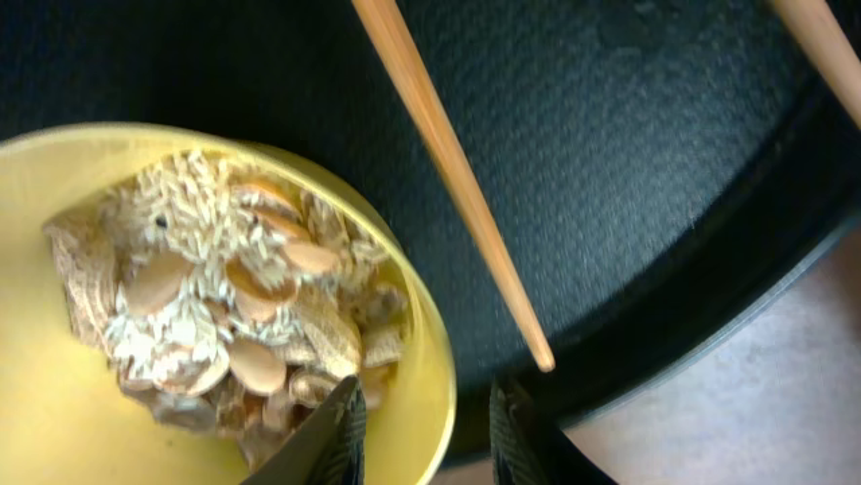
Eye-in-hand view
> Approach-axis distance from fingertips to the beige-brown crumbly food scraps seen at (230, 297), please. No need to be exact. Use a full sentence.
The approach depth from the fingertips to the beige-brown crumbly food scraps seen at (230, 297) is about 1 in.
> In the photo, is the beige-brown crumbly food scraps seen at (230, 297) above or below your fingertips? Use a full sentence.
The beige-brown crumbly food scraps seen at (230, 297) appears above the fingertips in the photo.
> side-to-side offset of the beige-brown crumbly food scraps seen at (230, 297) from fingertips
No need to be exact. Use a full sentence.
The lateral offset of the beige-brown crumbly food scraps seen at (230, 297) from the gripper fingertips is 2 in to the left.
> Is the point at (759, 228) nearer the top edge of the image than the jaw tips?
Yes.
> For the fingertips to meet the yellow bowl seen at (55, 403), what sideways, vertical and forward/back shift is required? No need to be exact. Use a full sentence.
In gripper coordinates, the offset from the fingertips to the yellow bowl seen at (55, 403) is 4 in to the left, 1 in down and 1 in forward.
